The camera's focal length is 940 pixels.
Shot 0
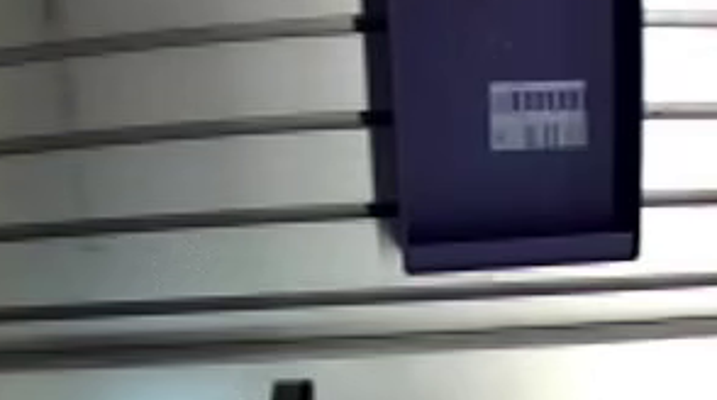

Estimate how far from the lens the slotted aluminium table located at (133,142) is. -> About 491 millimetres.
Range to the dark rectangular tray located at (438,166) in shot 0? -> About 487 millimetres.
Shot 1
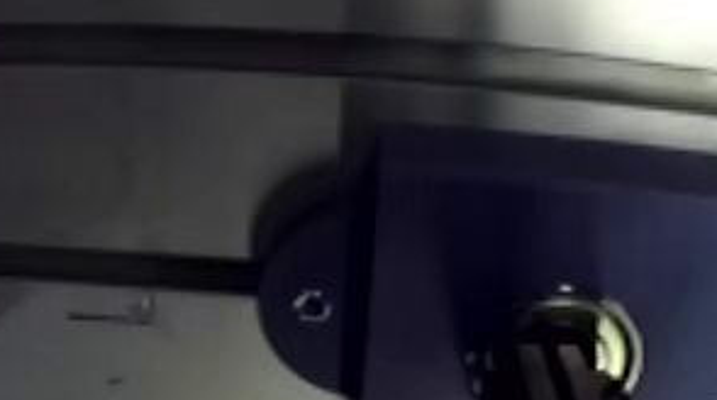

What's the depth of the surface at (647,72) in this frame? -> About 183 millimetres.
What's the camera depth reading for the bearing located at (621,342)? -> About 172 millimetres.
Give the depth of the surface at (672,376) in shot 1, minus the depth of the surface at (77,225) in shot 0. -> -333 millimetres.
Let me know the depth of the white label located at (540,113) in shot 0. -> About 479 millimetres.
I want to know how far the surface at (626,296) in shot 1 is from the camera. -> About 170 millimetres.
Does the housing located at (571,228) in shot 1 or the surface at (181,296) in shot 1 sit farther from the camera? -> The surface at (181,296) in shot 1.
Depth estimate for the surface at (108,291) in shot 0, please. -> About 515 millimetres.
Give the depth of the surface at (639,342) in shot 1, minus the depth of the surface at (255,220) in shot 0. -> -334 millimetres.
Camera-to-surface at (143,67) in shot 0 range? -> About 478 millimetres.
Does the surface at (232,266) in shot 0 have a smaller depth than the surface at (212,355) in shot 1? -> No.
